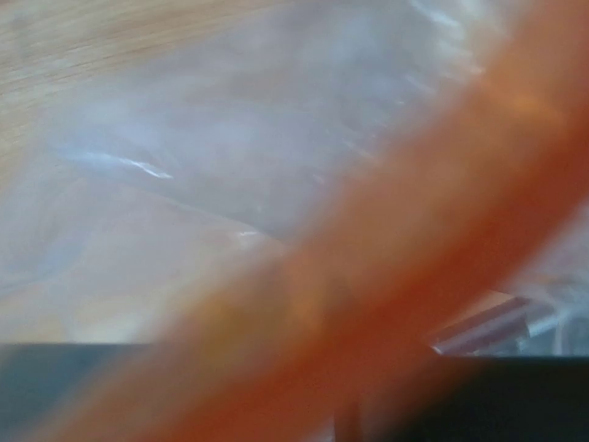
Prompt: Between point x=259, y=45 and point x=253, y=177, what's the distance? Answer in cm. A rough figure will do.
Response: 6cm.

Prompt: From the camera, how far is point x=1, y=213? Answer in cm. A rough figure will do.
Response: 17cm.

Prompt: Which is nearer in depth, point x=567, y=70 or point x=272, y=49?
Response: Point x=272, y=49.

